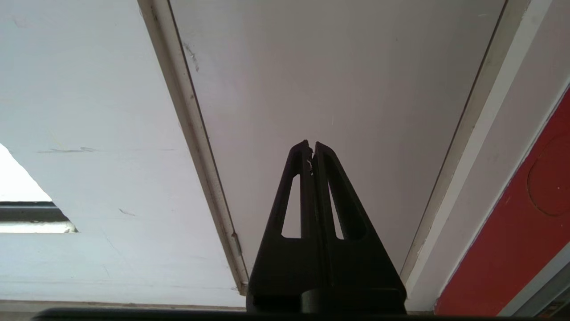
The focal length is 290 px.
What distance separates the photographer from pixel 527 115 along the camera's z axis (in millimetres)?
498

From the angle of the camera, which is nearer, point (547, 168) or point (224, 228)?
point (547, 168)

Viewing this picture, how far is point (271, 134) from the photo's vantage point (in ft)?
1.946

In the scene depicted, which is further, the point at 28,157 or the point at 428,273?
the point at 428,273

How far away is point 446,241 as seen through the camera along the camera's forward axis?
0.738 metres

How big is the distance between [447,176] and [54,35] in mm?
785

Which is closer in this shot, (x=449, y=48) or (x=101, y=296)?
(x=449, y=48)

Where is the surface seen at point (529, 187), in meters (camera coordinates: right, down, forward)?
(0.452, 0.044, 0.539)

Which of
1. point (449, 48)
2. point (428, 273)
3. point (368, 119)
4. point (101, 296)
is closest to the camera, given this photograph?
point (449, 48)

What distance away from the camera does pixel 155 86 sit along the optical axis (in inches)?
19.71

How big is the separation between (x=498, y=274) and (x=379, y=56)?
543 millimetres

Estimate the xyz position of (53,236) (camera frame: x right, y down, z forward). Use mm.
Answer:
(-693, 217, 847)

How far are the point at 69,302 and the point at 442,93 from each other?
1.505m

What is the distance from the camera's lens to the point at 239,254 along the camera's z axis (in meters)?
0.889

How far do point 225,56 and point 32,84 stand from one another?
355mm

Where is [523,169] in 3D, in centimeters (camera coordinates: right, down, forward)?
(45.3, 1.1, 55.3)

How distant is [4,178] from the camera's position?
79.6 centimetres

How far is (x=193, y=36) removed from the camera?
47.2cm

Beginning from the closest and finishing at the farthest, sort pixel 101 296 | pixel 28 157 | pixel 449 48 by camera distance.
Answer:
pixel 449 48 < pixel 28 157 < pixel 101 296

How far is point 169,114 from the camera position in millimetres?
538

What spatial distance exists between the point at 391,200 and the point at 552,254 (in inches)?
11.69

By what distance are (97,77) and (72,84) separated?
54 mm

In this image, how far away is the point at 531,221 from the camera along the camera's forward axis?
1.761 ft
